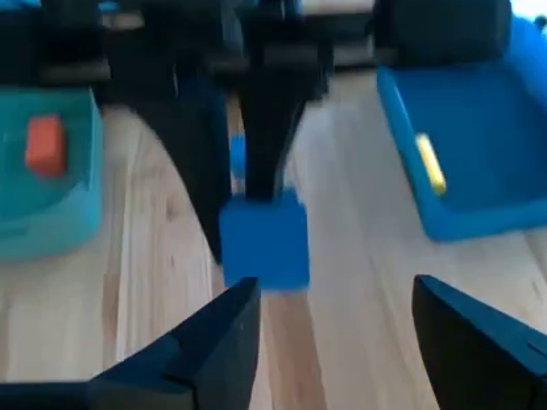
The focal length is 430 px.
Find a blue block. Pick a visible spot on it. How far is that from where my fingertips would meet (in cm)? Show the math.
Where the fingertips would meet: pixel (342, 292), depth ≈ 10.9 cm
Blue block: pixel (261, 227), depth ≈ 14.9 cm
Forward = object depth − fingertip depth = 14.9 − 10.9 = 4.0 cm
Right of the fingertips ≈ -2.4 cm
Down from the fingertips ≈ -1.6 cm
Distance = √(forward² + right² + down²) = √(4.0² + (-2.4)² + (-1.6)²) = 4.9 cm
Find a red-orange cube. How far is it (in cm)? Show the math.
Location: (45, 139)
Edge pixels: (46, 116), (46, 177)
Apparent size = 177 − 116 = 61 px
Physical size ≈ 7.0 cm
Depth = focal length × physical size / apparent size = 430 × 7.0 / 61 = 49.3 cm
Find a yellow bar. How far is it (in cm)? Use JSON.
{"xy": [422, 141], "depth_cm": 45.5}
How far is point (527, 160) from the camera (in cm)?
47.2
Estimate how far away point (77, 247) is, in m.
0.432
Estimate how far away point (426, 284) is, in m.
0.099
